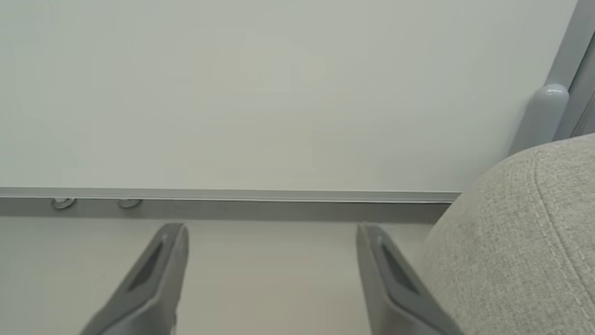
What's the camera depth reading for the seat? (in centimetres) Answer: 18.6 centimeters
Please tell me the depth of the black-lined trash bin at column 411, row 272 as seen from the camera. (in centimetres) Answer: black-lined trash bin not visible
